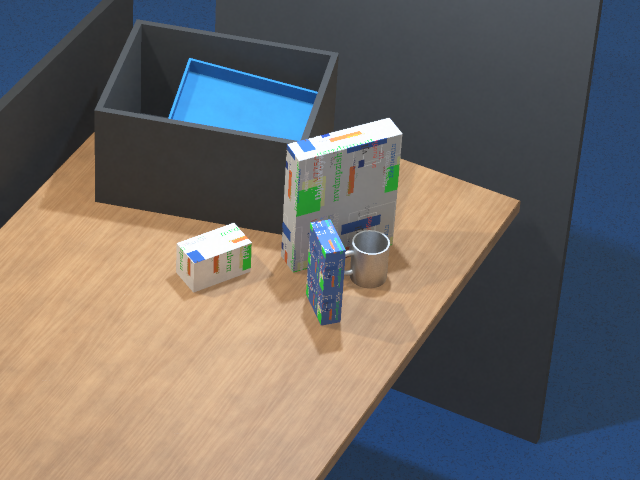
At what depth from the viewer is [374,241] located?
4.90 meters

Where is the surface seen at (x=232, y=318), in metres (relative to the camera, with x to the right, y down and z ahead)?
(-0.159, 0.143, 4.804)

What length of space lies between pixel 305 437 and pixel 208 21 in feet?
8.67

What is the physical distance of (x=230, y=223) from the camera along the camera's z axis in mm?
4999

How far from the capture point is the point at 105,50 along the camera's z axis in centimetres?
525.2

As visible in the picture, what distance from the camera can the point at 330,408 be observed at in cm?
463.7

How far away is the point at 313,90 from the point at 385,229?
13.75 inches

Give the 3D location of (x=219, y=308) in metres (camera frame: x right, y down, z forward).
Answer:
(-0.183, 0.125, 4.823)

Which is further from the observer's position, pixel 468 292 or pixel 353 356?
pixel 468 292

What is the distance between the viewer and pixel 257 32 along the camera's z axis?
218.98 inches

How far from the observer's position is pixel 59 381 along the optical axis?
4655 millimetres

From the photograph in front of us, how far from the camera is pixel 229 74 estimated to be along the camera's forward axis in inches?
201.11

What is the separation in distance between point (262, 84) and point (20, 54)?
1.91 m

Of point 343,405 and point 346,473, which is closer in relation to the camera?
point 343,405

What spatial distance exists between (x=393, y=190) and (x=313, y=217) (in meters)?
0.16

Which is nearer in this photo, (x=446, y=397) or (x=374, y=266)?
(x=374, y=266)

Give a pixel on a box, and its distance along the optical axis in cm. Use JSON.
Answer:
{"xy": [340, 186], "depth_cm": 482.3}

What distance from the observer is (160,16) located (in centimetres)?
704.7
